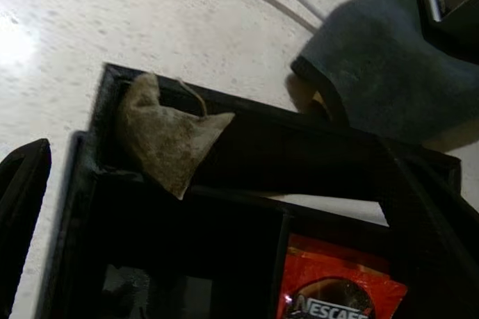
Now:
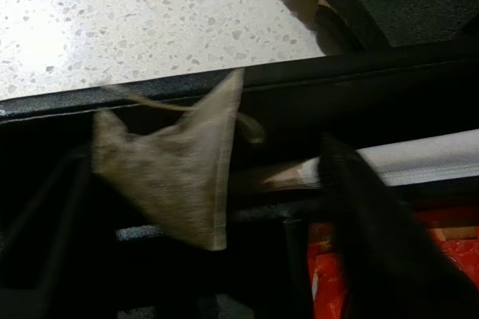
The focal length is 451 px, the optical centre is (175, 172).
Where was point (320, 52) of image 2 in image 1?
hidden
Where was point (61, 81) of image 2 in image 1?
hidden
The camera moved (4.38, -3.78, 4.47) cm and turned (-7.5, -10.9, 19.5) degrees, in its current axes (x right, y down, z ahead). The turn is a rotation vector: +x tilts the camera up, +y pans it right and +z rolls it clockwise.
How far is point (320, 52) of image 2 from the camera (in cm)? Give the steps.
Same point in image 1: hidden, so can't triangulate
Depth by eye ~ 22.2 cm
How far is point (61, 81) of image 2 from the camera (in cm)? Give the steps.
Same point in image 1: hidden, so can't triangulate
Depth by eye ~ 21.5 cm
